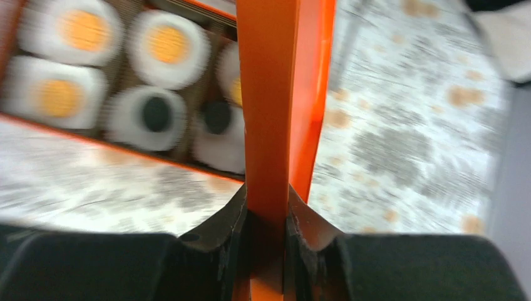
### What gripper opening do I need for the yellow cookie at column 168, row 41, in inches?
2.0 inches

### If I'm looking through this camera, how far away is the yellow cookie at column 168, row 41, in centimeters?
35.9 centimeters

